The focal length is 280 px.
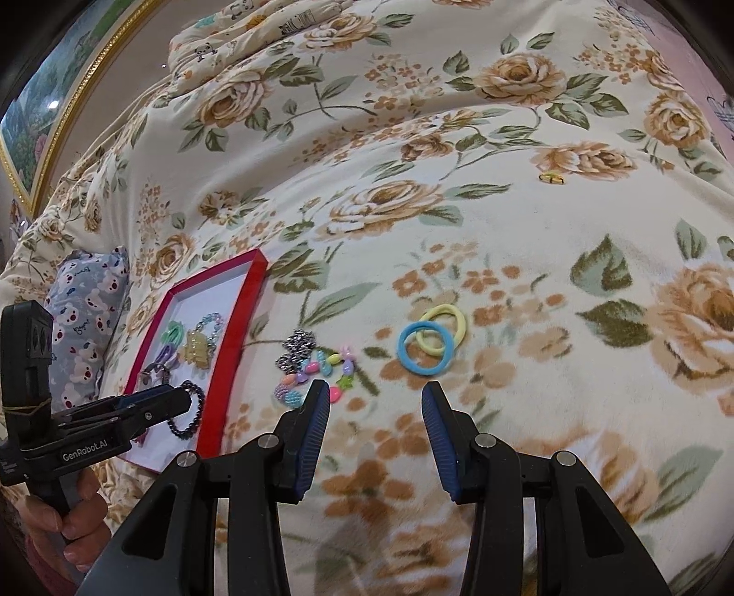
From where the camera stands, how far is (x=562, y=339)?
0.472 feet

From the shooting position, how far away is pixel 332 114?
436 mm

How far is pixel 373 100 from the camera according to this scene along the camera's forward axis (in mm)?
418

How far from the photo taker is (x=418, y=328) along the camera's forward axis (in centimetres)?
19.7

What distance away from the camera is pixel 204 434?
18.9 centimetres

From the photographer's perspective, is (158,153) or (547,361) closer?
(547,361)

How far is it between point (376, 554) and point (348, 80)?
2.108 feet

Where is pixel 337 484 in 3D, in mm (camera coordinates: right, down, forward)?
(-20, 96, 138)

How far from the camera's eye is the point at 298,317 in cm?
26.9

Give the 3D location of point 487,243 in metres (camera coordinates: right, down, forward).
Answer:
(0.098, -0.061, 0.222)

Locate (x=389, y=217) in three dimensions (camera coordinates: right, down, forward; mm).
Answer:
(19, -107, 301)

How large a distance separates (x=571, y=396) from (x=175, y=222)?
75.0 cm

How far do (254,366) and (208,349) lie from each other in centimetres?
8.4

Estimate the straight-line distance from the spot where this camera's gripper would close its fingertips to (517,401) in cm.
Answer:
7.8

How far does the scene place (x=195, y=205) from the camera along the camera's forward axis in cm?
51.3

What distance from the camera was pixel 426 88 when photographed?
0.396 meters

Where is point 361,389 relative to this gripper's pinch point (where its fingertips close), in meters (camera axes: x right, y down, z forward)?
(-0.008, 0.014, 0.057)

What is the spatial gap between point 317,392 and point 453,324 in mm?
116

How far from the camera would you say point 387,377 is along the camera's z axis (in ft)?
0.612

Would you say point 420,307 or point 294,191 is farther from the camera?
point 294,191

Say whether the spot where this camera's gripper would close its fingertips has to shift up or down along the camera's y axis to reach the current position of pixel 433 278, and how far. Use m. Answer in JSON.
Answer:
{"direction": "up", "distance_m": 0.066}

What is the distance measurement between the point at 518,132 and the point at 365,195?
26.8 centimetres

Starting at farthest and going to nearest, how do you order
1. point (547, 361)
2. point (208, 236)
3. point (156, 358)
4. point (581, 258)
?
point (208, 236) > point (156, 358) > point (581, 258) > point (547, 361)

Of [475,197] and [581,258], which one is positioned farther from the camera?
[475,197]

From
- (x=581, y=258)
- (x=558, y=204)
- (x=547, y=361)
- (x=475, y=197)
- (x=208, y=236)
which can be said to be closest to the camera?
(x=547, y=361)

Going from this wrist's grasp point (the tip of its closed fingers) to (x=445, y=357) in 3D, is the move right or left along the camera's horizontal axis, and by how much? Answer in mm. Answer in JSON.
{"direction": "right", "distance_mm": 45}

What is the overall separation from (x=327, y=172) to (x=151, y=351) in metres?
0.418
